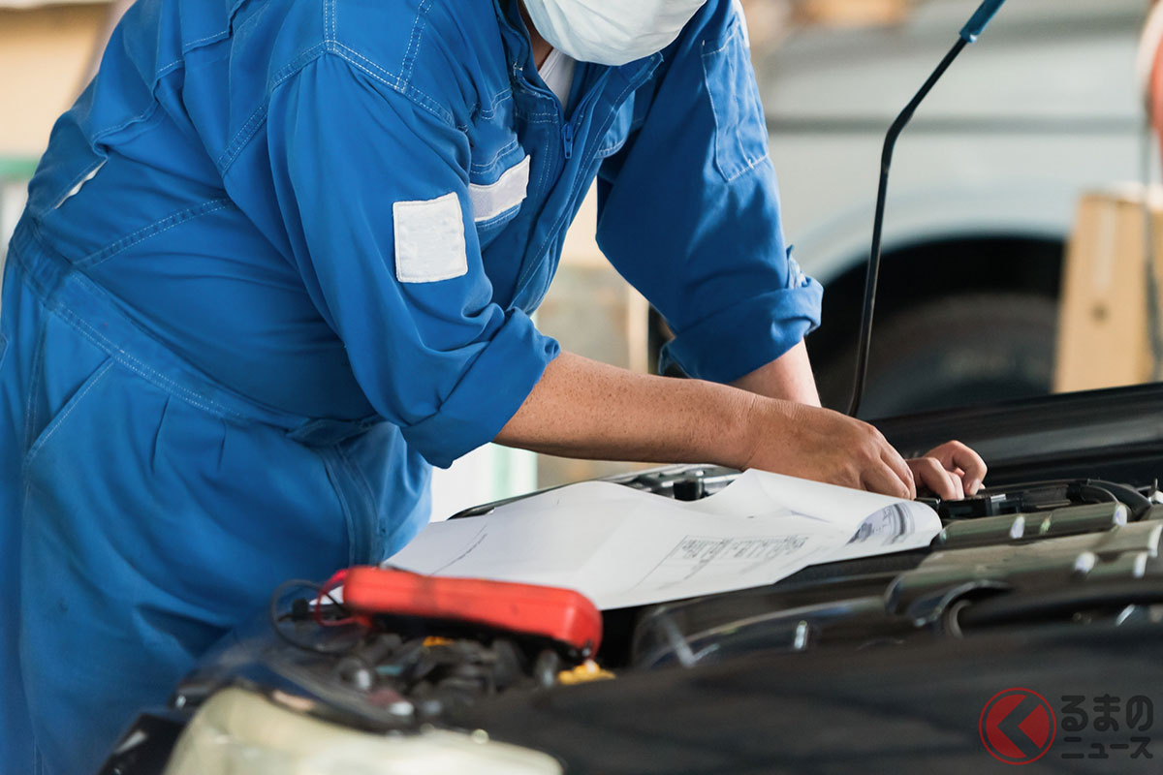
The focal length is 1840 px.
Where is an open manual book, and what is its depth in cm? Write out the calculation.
Pixel: (668, 536)
Endpoints: (389, 564), (937, 522)
Apparent size = √((937 − 389)² + (564 − 522)²) = 550 px
Actual size ≈ 38.0 cm
Distance from the camera = focal length × actual size ÷ apparent size = 1840 × 38.0 ÷ 550 = 127.1 cm
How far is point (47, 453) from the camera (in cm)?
145.3
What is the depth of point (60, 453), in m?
1.447
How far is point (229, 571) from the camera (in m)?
1.458
